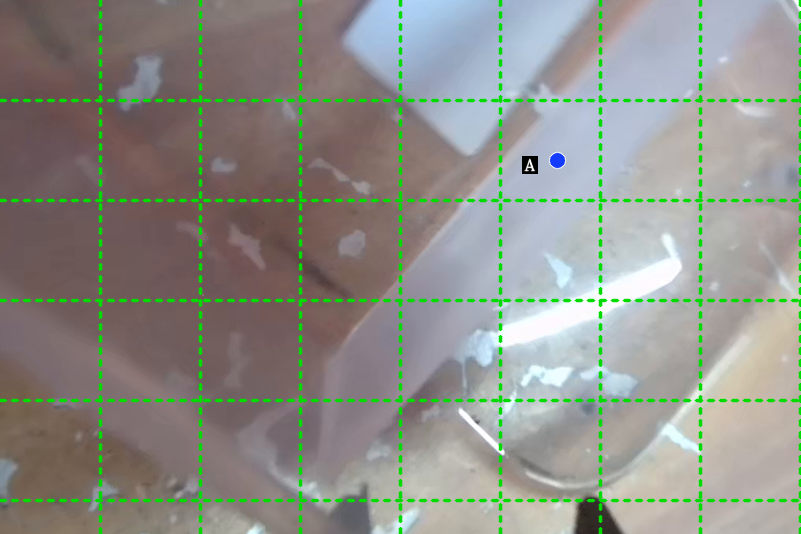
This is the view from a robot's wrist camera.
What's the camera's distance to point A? It's about 126 mm away.
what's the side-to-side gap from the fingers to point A Best guess: 22 mm to the right.
